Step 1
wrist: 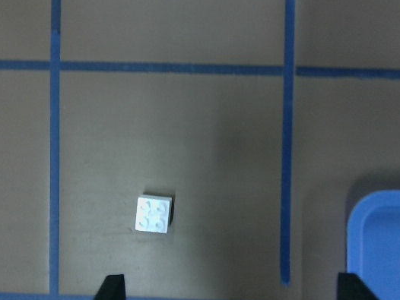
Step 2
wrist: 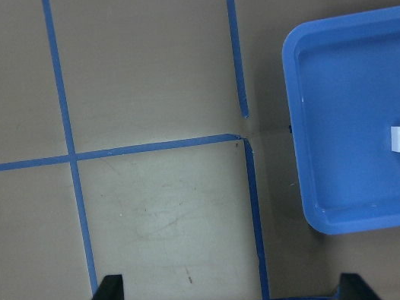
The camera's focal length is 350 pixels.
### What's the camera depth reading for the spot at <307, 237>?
Somewhere near 18.7 inches.

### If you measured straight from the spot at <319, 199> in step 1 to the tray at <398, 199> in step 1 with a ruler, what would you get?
2.7 inches or so.

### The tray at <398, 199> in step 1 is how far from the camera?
It's about 12.7 inches away.

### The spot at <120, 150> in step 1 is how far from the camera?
Close to 14.2 inches.

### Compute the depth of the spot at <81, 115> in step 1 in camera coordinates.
Its depth is about 14.3 inches.

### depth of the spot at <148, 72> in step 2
Roughly 18.5 inches.

